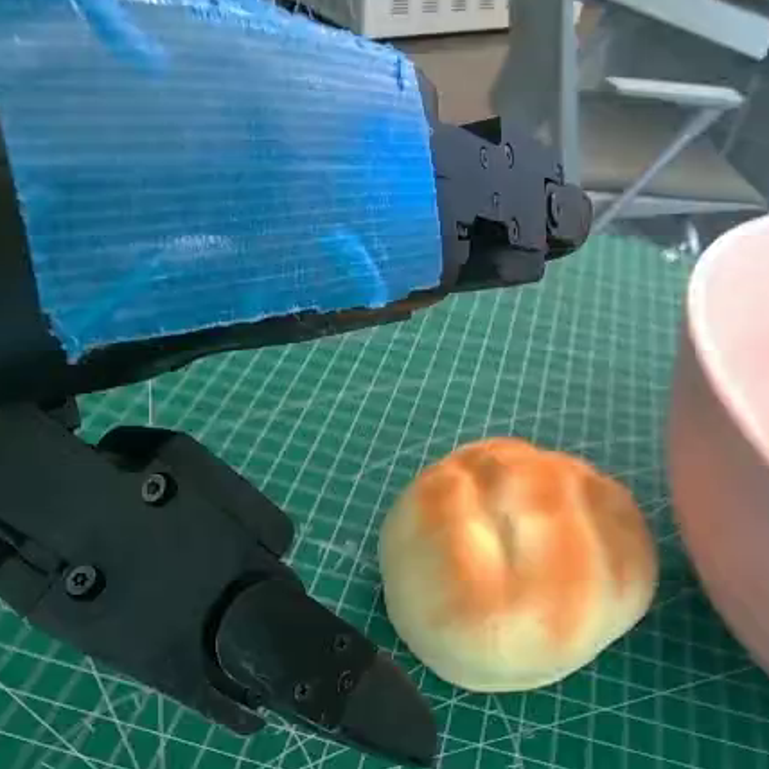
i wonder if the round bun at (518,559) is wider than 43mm Yep.
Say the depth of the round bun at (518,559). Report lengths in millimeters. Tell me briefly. It's about 176mm away.
